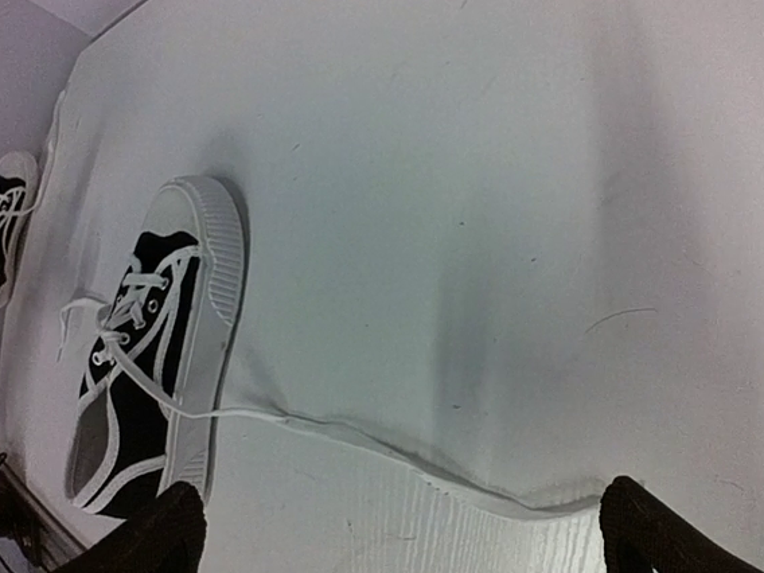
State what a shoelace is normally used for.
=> It is used to tighten a shoe and keep it fastened on the foot.
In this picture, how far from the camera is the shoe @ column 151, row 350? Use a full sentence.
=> By my estimate, the shoe @ column 151, row 350 is 24.8 centimetres from the camera.
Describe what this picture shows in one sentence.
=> A black and white sneaker lies on a pale surface with a long white lace stretched out toward the gripper, and part of another similar shoe is visible at the left edge.
